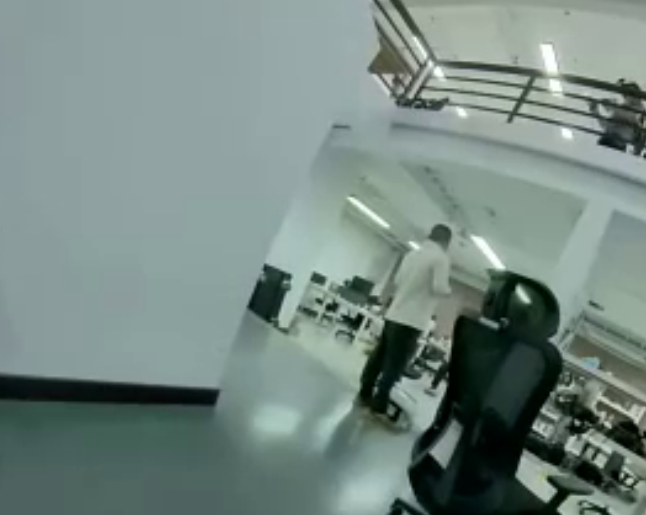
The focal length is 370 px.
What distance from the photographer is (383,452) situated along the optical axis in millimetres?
2237

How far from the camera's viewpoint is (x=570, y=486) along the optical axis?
2.832 ft

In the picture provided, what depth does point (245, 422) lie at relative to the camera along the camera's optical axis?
1969 mm

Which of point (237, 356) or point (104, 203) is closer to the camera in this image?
point (104, 203)

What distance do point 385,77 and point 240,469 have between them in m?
4.22

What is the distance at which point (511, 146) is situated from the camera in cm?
325.6

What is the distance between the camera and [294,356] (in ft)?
13.19

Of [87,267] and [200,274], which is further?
[200,274]

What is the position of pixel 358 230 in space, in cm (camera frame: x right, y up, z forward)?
(52.3, 41.4, 578.6)

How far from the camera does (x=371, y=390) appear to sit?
320.1 cm

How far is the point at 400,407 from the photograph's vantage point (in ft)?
9.68

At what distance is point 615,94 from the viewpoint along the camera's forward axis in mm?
3164

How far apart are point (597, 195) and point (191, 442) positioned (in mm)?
3303

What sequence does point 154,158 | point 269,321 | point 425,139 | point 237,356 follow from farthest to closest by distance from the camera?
point 269,321, point 425,139, point 237,356, point 154,158

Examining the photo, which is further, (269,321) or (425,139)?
(269,321)

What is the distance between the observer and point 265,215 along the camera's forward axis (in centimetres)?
191.0

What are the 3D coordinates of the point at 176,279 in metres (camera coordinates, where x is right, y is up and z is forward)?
(-0.647, -0.075, 1.703)

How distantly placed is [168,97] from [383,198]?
438.2 centimetres

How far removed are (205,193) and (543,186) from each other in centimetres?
269.0

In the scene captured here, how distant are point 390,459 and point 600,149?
10.004 ft

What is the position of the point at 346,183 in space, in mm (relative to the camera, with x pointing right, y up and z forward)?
(303, 1018, 5373)

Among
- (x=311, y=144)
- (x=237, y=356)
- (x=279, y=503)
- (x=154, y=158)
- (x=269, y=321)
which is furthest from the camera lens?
(x=269, y=321)

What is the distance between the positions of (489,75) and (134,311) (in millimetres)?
4295
